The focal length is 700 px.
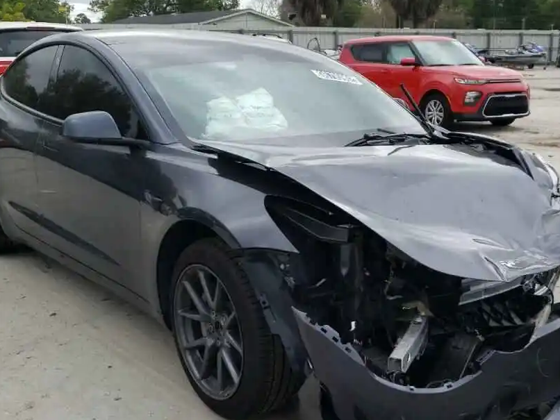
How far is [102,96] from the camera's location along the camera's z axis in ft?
12.4

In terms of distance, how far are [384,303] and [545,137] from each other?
9742mm

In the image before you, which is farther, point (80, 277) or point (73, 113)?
point (80, 277)

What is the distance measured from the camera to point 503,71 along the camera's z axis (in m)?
12.3

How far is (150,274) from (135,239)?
19 centimetres

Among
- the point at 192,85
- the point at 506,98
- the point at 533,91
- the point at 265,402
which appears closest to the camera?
the point at 265,402

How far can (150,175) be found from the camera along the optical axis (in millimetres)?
3273

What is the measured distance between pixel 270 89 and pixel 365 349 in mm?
1787

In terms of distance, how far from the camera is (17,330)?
4081 millimetres

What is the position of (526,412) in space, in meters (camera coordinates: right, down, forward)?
(1.06, 0.87, 2.94)

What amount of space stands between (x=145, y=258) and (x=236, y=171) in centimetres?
73

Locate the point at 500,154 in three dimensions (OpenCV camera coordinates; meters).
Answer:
(1.09, -0.27, 3.43)

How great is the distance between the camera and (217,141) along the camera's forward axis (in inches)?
129

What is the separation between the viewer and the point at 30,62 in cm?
477

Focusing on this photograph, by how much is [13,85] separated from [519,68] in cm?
3708

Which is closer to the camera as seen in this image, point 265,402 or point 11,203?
point 265,402

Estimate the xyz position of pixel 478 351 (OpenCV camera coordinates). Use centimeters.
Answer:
(70, 50, 243)

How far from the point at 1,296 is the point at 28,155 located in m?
0.96

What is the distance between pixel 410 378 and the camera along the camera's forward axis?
8.13ft

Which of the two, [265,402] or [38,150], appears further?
[38,150]

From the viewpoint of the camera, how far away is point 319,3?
54101 mm

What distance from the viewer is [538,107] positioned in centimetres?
1669

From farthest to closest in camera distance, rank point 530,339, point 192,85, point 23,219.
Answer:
point 23,219 > point 192,85 > point 530,339
